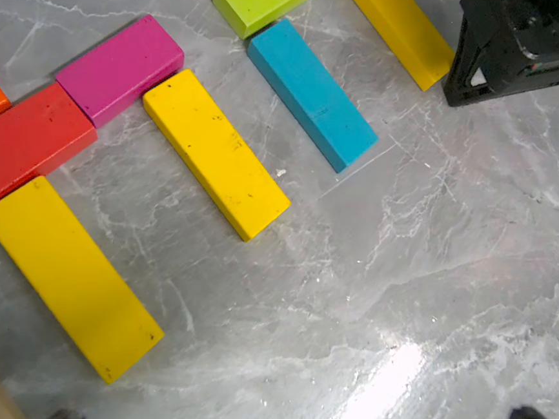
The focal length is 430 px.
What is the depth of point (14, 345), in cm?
19.2
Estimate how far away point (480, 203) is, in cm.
28.7
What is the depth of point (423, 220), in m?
0.270
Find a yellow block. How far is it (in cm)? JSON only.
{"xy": [51, 247], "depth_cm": 19.4}
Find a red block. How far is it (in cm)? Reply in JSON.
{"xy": [42, 131], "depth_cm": 20.5}
